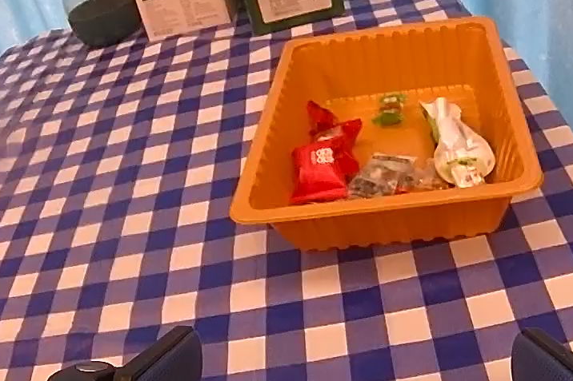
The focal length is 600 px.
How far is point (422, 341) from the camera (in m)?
0.381
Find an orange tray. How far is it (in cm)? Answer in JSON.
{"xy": [279, 128], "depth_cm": 50.7}
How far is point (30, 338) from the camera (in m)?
0.437
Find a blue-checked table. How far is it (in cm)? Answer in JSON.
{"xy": [62, 216], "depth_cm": 55.8}
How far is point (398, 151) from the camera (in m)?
0.539
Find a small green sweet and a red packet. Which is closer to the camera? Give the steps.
Small green sweet: at (388, 110), depth: about 56.8 cm
Red packet: at (322, 164), depth: about 47.8 cm
Comparison: 47.8 < 56.8
Closer to the camera: red packet
